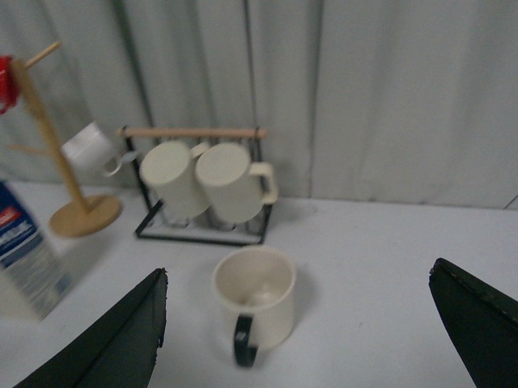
the cup at (x=254, y=279) length (mm) = 119
the cup at (x=254, y=279) physical width (mm) = 78
the cup at (x=254, y=279) z distance from camera (mm) = 427
